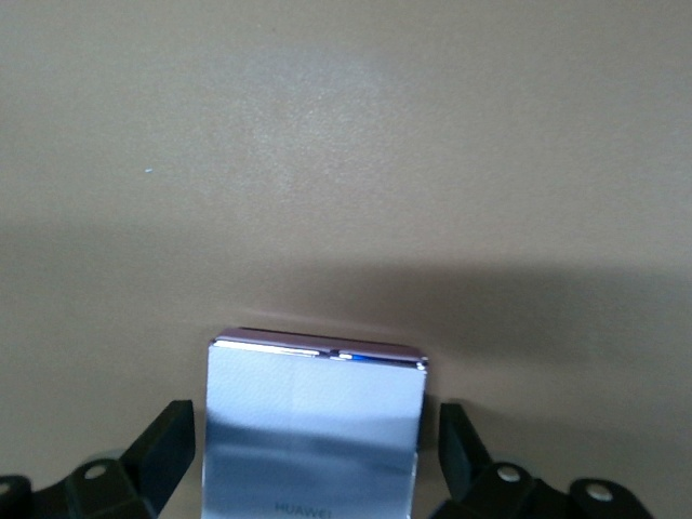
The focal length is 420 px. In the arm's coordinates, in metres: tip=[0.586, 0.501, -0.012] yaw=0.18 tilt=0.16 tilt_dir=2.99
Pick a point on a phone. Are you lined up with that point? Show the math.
Phone: pixel (314, 416)
Spot straight below the gripper: (321, 413)
Offset right in the image ≈ 0.003 m
Offset up in the image ≈ 0.010 m
Image right, in the arm's axes = (cos(yaw), sin(yaw)) = (cos(0.18), sin(0.18)) = (0.984, 0.179)
Image up, in the arm's axes = (-sin(yaw), cos(yaw)) = (-0.179, 0.984)
Move = offset right × image right + offset up × image up = 0.003 × (0.984, 0.179) + 0.010 × (-0.179, 0.984) = (0.001, 0.010) m
Target = tip + move = (0.586, 0.501) + (0.001, 0.010) = (0.587, 0.511) m
Distance to move = √(0.001² + 0.010²) = 0.010 m
Lined up (within 0.02 m)? 0.010 < 0.02, so yes
